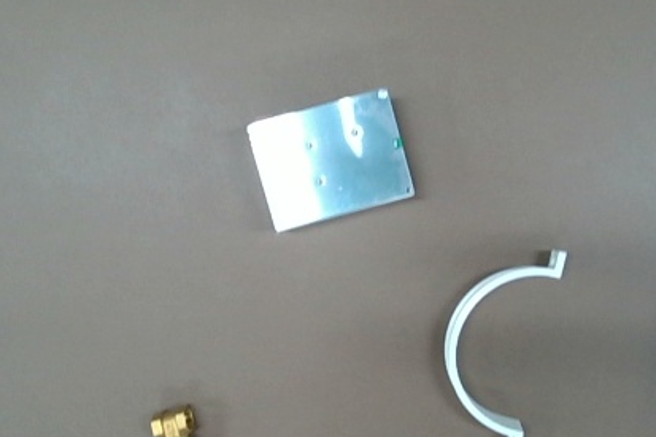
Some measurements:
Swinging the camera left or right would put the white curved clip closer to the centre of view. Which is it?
right
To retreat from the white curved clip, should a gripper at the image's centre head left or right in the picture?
left
